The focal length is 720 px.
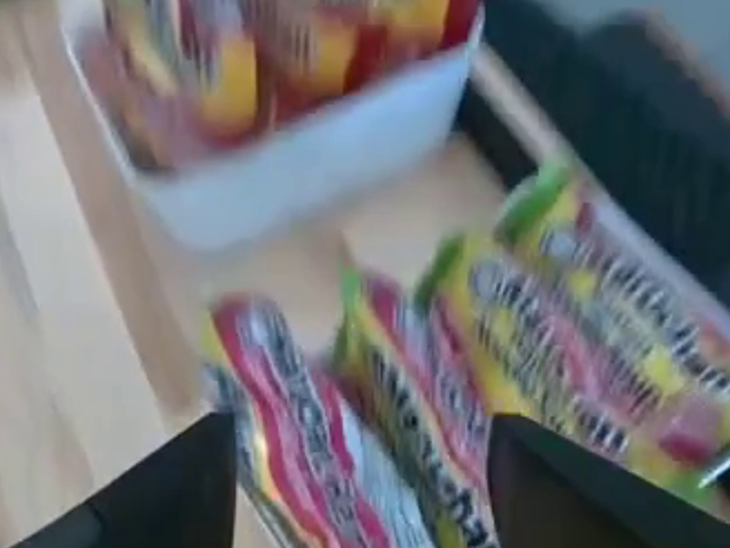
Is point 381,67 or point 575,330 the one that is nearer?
point 575,330

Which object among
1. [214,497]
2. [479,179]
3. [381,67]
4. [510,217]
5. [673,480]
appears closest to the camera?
[214,497]

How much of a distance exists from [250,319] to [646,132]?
660 millimetres

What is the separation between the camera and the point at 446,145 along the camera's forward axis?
447 millimetres

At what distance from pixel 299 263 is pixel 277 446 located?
7.68 inches

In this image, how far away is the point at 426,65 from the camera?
39.5 centimetres

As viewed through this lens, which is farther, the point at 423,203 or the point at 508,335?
the point at 423,203

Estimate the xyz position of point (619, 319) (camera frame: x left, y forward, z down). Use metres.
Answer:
(-0.098, 0.290, 0.018)

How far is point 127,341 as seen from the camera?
388mm

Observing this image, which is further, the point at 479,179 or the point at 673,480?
the point at 479,179

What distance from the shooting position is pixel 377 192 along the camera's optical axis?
432mm

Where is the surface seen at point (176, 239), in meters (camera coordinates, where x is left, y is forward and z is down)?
(0.108, 0.407, -0.020)

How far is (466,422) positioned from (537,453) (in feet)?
0.579

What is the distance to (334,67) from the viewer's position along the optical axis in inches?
14.35

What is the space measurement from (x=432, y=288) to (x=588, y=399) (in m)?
0.084

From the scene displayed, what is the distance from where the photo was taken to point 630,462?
10.12 inches

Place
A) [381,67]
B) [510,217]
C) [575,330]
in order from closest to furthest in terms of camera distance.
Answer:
[575,330], [510,217], [381,67]

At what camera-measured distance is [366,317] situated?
0.284 meters

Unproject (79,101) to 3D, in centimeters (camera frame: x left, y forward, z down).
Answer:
(19.2, 47.4, -11.6)

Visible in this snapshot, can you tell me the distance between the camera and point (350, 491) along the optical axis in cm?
22.8

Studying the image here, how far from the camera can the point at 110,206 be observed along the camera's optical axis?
433mm

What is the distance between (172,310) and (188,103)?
0.400 ft

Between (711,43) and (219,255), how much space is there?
1495mm
